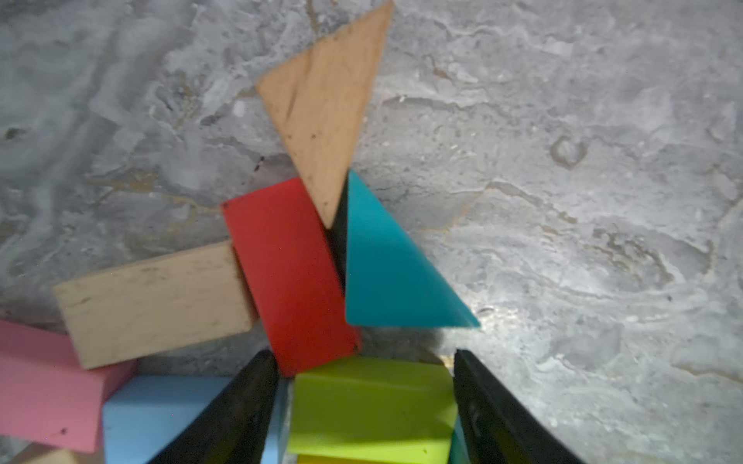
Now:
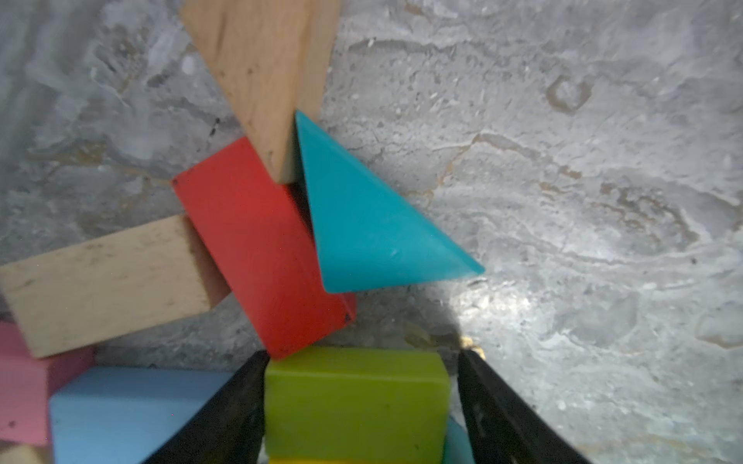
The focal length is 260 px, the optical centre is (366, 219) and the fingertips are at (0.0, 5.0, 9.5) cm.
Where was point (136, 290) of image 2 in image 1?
[185, 310]
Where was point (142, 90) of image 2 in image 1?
[195, 128]
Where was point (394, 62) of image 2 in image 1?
[421, 116]
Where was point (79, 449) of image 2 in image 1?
[125, 453]
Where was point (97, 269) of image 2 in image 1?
[151, 290]
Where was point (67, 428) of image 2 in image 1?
[117, 433]
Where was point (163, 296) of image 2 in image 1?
[209, 316]
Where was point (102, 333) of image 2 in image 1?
[149, 347]
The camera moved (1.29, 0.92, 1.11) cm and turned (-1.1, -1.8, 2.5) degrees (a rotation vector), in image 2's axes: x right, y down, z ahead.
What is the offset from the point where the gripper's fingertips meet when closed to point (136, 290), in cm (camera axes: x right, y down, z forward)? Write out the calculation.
Same point in image 1: (185, 310)
Lens distortion: small
Without the rotation = (185, 310) rotated by (1.1, 1.8, -2.5) degrees = (202, 310)
Disparity in x = 202 - 136 = 66 px
Pixels from centre = 202 - 366 = -164 px
Depth = (focal length * move right - pixels from centre * move ahead) / disparity = (260 * 1.29 - (-164) * 1.11) / 66 = (335.4 - (-182.04)) / 66 = 517.44 / 66 = 7.8 cm
Right of the camera = (x - centre x) * depth / focal length = (136 - 366) * 7.8 / 260 = -6.9 cm
Down from the camera = (y - centre y) * depth / focal length = (290 - 219) * 7.8 / 260 = 2.1 cm
Offset = (right, down, depth) - fingertips = (-6.9, 2.1, 7.8) - (0.0, 5.0, 9.5) = (-6.9, -2.9, -1.7) cm
Between the fingers? no
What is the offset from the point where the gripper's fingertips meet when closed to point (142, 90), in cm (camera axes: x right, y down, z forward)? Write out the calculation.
Same point in image 1: (195, 128)
Lens distortion: small
Without the rotation = (195, 128) rotated by (1.1, 1.8, -2.5) degrees = (202, 132)
Disparity in x = 202 - 142 = 60 px
Pixels from centre = 202 - 366 = -164 px
Depth = (focal length * move right - pixels from centre * move ahead) / disparity = (260 * 1.29 - (-164) * 1.11) / 60 = (335.4 - (-182.04)) / 60 = 517.44 / 60 = 8.6 cm
Right of the camera ~ -7.4 cm
Down from the camera ~ -4.0 cm
Offset = (right, down, depth) - fingertips = (-7.4, -4.0, 8.6) - (0.0, 5.0, 9.5) = (-7.4, -9.0, -0.9) cm
Between the fingers? no
